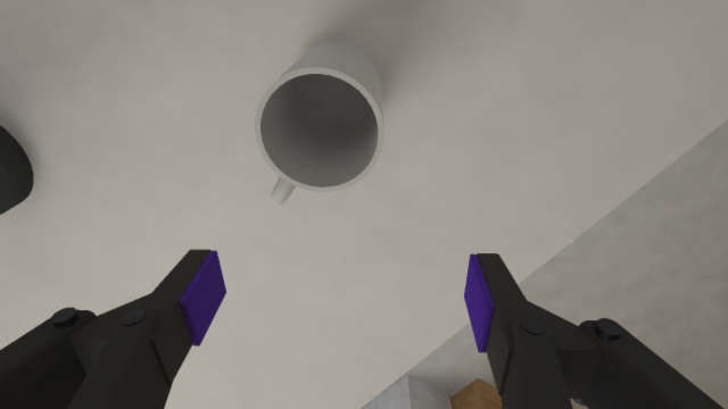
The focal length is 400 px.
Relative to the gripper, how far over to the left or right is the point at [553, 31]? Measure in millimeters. right 126
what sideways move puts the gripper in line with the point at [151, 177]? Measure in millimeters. left 177
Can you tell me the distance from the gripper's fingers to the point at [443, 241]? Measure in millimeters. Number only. 252
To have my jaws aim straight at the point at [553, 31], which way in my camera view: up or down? up
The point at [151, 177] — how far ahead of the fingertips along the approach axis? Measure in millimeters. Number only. 203
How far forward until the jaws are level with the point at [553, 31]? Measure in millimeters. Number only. 209
